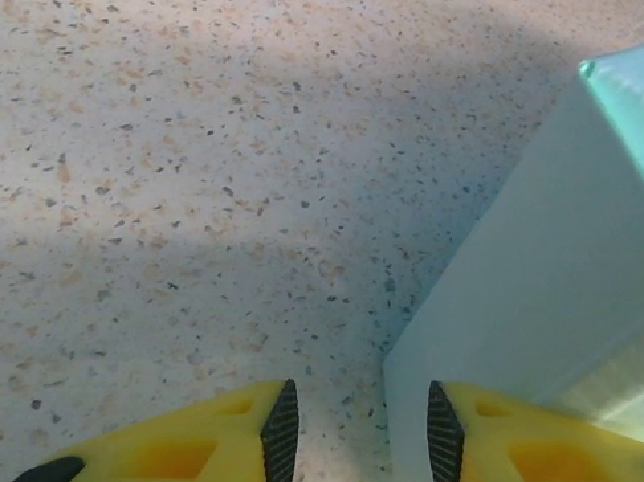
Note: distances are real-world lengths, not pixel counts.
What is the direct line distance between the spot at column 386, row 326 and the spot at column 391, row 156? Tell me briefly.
About 2.7 inches apart.
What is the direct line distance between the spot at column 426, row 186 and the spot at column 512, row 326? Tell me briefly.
About 4.6 inches apart.
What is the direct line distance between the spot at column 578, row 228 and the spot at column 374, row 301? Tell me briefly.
About 3.8 inches apart.
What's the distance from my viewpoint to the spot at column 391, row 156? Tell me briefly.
I'd say 7.9 inches.
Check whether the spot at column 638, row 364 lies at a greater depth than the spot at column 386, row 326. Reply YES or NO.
NO
